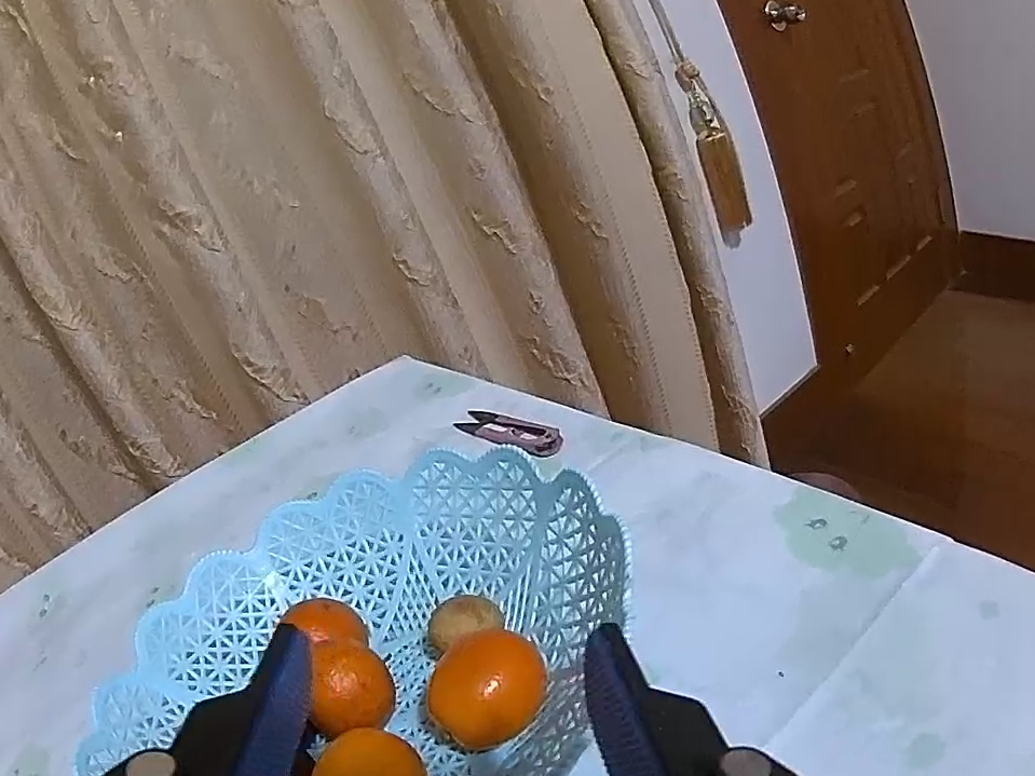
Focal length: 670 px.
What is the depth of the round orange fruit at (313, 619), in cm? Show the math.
Physical span ≈ 3.4 cm
Endpoints: (281, 618), (363, 622)
Apparent span = √((363 - 281)² + (622 - 618)²) = 82 px
Depth = focal length × physical span / apparent span = 670 × 3.4 / 82 = 27.8 cm
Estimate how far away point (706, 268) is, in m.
0.882
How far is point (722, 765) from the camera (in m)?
0.074
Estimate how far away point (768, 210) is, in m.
1.168
